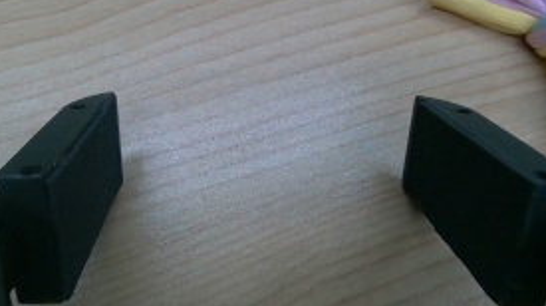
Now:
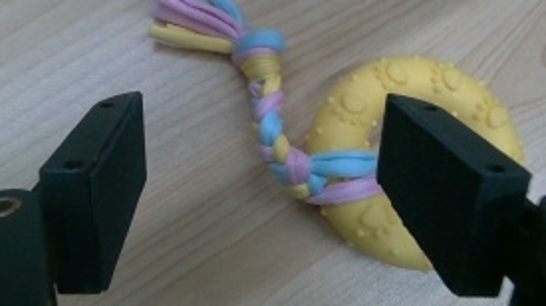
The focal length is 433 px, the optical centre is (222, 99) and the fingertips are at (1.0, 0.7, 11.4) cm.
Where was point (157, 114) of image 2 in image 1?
[419, 85]
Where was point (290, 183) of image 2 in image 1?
out of view
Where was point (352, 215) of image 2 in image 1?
out of view
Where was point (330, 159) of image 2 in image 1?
out of view
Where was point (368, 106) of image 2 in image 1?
out of view
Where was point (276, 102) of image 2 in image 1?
out of view
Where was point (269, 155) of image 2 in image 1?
out of view
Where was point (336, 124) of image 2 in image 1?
out of view
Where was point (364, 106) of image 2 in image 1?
out of view
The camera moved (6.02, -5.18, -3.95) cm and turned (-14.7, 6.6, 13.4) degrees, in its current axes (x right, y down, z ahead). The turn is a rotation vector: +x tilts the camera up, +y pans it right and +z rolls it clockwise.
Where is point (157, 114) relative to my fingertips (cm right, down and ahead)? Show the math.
In image 1: (419, 85)
Lens distortion: small
Without the rotation = (419, 85) rotated by (14.7, -6.6, -13.4) degrees = (349, -67)
Parallax in x = 349 - 157 = 192 px
Pixels from centre = 349 - 222 = 127 px
Depth = (focal length · move right - pixels from centre · move ahead) / parallax = (433 · 6.02 - 127 · (-3.95)) / 192 = (2606.66 - (-501.65)) / 192 = 3108.31 / 192 = 16.2 cm
Right of the camera = (x - centre x) · depth / focal length = (157 - 222) · 16.2 / 433 = -2.4 cm
Down from the camera = (y - centre y) · depth / focal length = (114 - 99) · 16.2 / 433 = 0.6 cm
Offset = (right, down, depth) - fingertips = (-2.4, 0.6, 16.2) - (1.0, 0.7, 11.4) = (-3.4, -0.1, 4.8) cm
Is that point where the fingertips would close? no
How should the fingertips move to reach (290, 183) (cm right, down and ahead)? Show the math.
In image 1: out of view, so can't triangulate
Estimated depth ≈ 13.6 cm
Right of the camera = (x - centre x) · depth / focal length = (290 - 222) · 13.6 / 433 = 2.1 cm
Down from the camera = (y - centre y) · depth / focal length = (183 - 99) · 13.6 / 433 = 2.6 cm
Offset = (right, down, depth) - fingertips = (2.1, 2.6, 13.6) - (1.0, 0.7, 11.4) = (1.1, 1.9, 2.2) cm
Is that point where the fingertips would close? no
